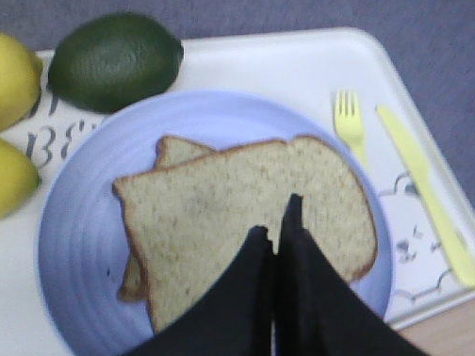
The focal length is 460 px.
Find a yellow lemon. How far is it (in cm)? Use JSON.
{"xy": [12, 69], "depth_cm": 27.3}
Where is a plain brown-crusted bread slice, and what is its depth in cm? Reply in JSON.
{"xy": [190, 212], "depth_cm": 26.8}
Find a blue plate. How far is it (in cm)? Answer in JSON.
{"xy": [81, 247], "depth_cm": 28.6}
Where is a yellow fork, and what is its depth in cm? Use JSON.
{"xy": [350, 129], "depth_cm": 39.1}
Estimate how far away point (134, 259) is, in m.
0.279
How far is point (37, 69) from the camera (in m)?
0.293
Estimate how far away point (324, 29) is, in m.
0.446
